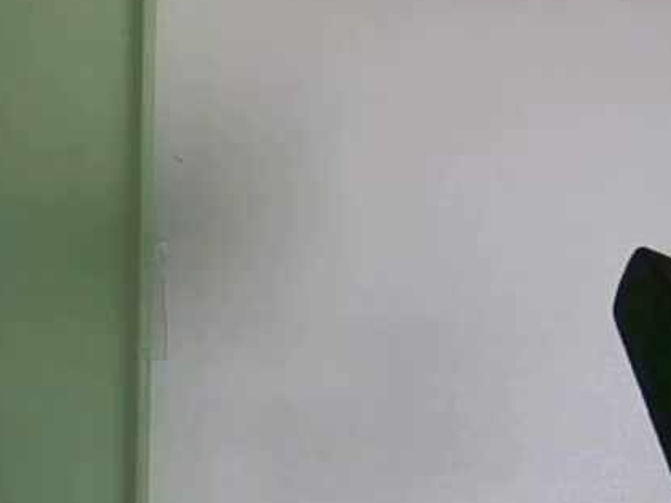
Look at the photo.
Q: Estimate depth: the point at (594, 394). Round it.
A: It's 28 cm away.
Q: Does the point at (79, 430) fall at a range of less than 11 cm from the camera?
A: no
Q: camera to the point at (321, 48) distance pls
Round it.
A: 29 cm.
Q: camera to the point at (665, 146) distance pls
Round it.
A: It's 30 cm away.
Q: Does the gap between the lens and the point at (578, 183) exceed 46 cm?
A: no
